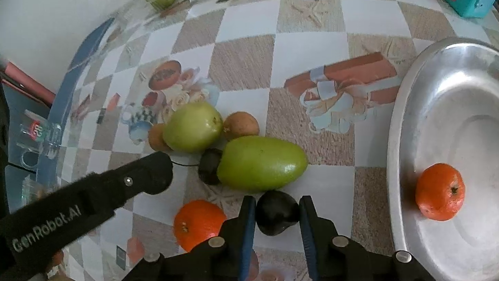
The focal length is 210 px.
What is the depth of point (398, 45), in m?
0.152
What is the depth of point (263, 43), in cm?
18.3
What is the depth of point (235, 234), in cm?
8.4
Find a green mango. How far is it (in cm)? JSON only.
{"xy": [262, 163], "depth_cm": 12.2}
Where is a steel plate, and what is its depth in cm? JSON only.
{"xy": [413, 104], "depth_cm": 11.8}
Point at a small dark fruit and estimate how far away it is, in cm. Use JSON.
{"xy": [210, 165], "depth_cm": 14.5}
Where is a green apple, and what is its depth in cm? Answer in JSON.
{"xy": [192, 131], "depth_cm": 14.1}
